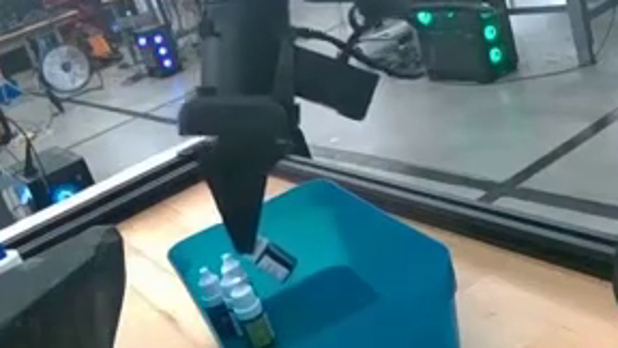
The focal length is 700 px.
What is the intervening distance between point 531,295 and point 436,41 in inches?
127.64

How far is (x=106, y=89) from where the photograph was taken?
4683 millimetres

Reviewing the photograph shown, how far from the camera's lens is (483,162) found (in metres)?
2.625

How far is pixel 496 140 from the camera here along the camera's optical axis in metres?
2.776

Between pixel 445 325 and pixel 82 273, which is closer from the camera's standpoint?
pixel 82 273

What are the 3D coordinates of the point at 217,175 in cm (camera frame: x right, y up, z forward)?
(-5.7, 0.0, 43.1)

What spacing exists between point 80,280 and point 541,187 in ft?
7.760

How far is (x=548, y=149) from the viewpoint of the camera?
2.548 m

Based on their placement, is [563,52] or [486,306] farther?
[563,52]

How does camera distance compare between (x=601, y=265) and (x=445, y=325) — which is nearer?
(x=445, y=325)

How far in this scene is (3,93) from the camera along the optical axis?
4399mm

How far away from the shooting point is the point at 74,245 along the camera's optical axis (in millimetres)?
95

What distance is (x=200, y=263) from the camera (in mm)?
482

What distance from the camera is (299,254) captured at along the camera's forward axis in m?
0.513

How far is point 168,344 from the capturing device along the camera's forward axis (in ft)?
1.641

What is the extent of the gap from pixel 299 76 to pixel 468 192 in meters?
2.088

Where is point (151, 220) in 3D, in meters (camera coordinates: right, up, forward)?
(-0.170, -0.049, 0.748)

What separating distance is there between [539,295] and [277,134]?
0.185m

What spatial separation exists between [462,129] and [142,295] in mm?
2547

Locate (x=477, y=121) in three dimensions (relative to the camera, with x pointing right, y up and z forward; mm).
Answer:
(736, 231, 3036)

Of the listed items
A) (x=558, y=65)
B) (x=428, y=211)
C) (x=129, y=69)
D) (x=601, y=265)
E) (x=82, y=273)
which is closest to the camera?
(x=82, y=273)

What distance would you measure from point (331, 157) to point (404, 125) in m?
0.391

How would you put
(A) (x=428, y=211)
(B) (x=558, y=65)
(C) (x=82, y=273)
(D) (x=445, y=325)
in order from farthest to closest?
(B) (x=558, y=65) → (A) (x=428, y=211) → (D) (x=445, y=325) → (C) (x=82, y=273)
